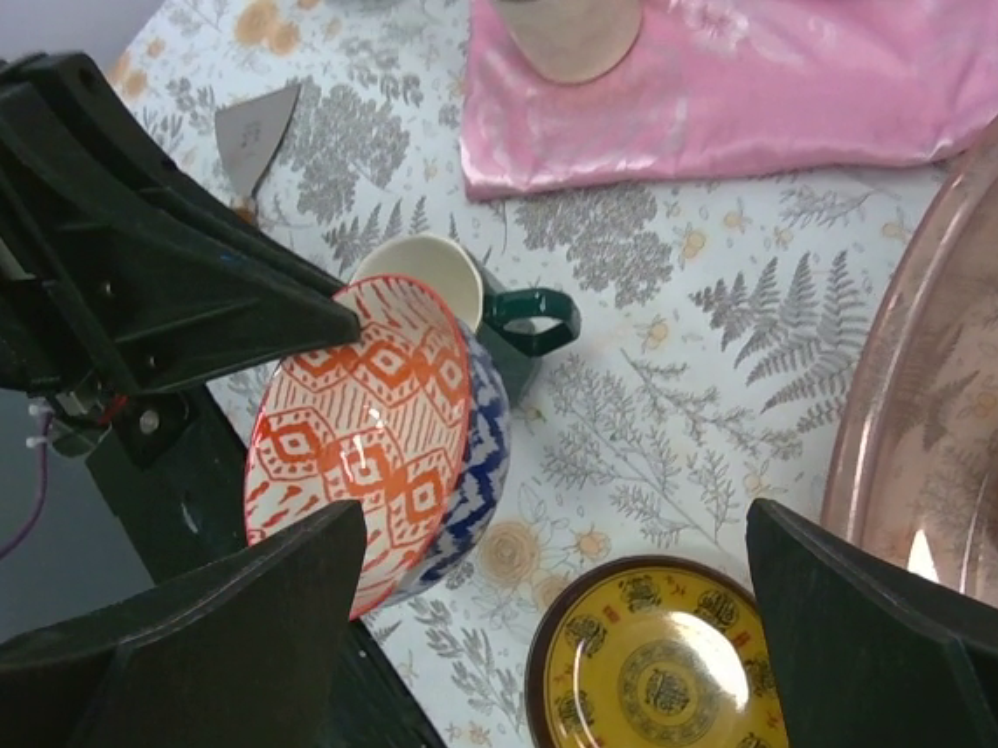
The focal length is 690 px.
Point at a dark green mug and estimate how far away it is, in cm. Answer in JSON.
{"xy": [502, 315], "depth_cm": 33.9}
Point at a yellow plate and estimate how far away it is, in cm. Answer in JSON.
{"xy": [654, 708], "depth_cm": 37.1}
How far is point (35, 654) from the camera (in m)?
0.07
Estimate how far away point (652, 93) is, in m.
0.43
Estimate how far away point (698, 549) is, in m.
0.39
